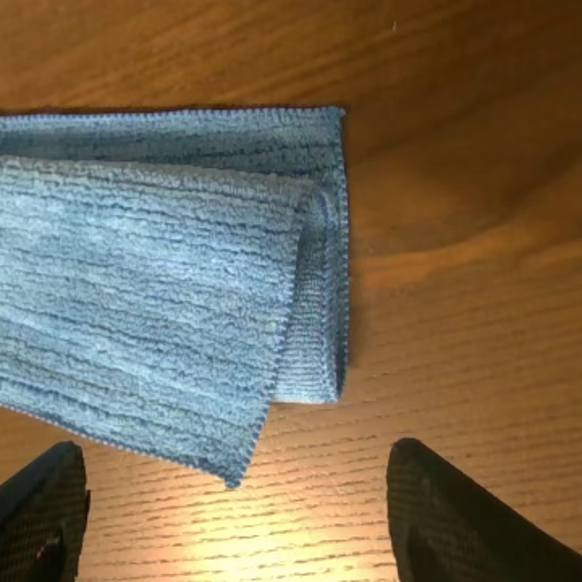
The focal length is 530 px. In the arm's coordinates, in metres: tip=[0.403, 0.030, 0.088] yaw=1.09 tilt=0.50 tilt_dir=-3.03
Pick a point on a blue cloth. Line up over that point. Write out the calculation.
Blue cloth: at (78, 265)
Where the gripper would land: (297, 395)
Gap right in the image ~ -0.080 m
Gap up in the image ~ 0.041 m
Image right, in the arm's axes = (cos(yaw), sin(yaw)) = (cos(1.09), sin(1.09)) = (0.462, 0.887)
Image up, in the arm's axes = (-sin(yaw), cos(yaw)) = (-0.887, 0.462)
Move = gap right * image right + gap up * image up = -0.080 * (0.462, 0.887) + 0.041 * (-0.887, 0.462) = (-0.073, -0.052) m
Goal = tip + move = (0.403, 0.030) + (-0.073, -0.052) = (0.330, -0.022) m
Length of the move = sqrt((-0.073)**2 + (-0.052)**2) = 0.090 m
Lined up to begin with (within 0.02 m)? 0.090 >= 0.02, so no
